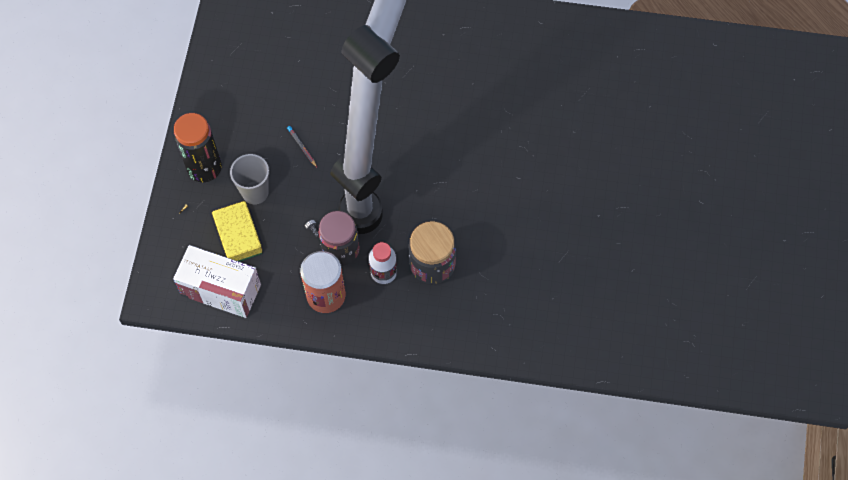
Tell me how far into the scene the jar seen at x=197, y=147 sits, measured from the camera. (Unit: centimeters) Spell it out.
two hundred forty centimetres
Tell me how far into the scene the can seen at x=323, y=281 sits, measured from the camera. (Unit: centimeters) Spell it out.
two hundred thirty-one centimetres
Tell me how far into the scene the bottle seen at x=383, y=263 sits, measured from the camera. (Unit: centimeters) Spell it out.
two hundred thirty-seven centimetres
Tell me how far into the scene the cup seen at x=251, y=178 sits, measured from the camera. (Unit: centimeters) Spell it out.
two hundred fifty-one centimetres
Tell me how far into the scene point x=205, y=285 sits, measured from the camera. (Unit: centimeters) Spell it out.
two hundred thirty-six centimetres
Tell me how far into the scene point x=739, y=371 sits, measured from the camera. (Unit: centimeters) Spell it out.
two hundred thirty-seven centimetres
